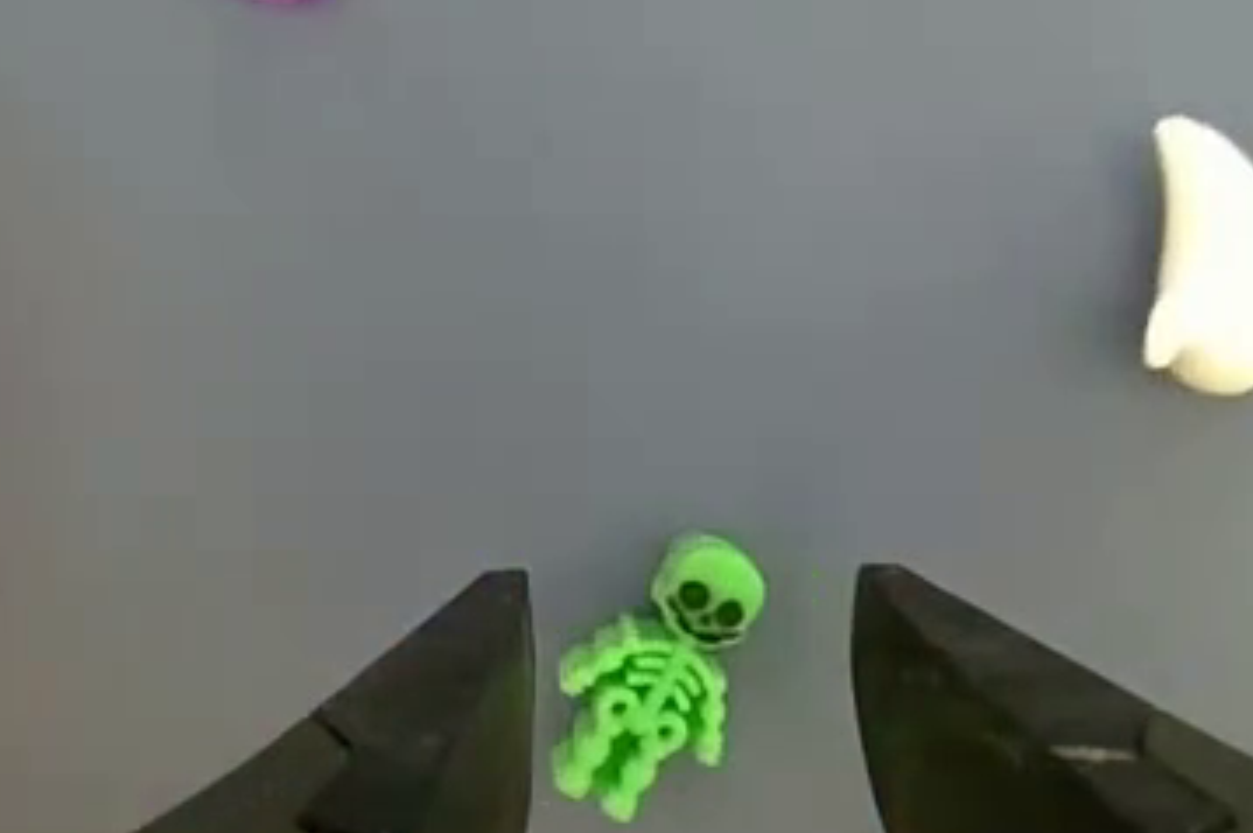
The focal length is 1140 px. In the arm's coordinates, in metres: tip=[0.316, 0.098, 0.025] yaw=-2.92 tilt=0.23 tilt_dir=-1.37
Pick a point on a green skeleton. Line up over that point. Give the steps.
Green skeleton: pixel (652, 684)
Spot straight below the gripper: (671, 583)
Gap right in the picture ≈ -0.002 m
Gap up in the picture ≈ -0.011 m
Picture right, in the arm's axes = (cos(yaw), sin(yaw)) = (cos(-2.92), sin(-2.92)) = (-0.976, -0.220)
Picture up, in the arm's axes = (-sin(yaw), cos(yaw)) = (0.220, -0.976)
Move = gap right × picture right + gap up × picture up = -0.002 × (-0.976, -0.220) + (-0.011) × (0.220, -0.976) = (0.000, 0.011) m
Target = tip + move = (0.316, 0.098) + (0.000, 0.011) = (0.316, 0.109) m
Distance to move = √(0.000² + 0.011²) = 0.011 m
Lined up before the move (within 0.02 m)? 0.011 < 0.02, so yes
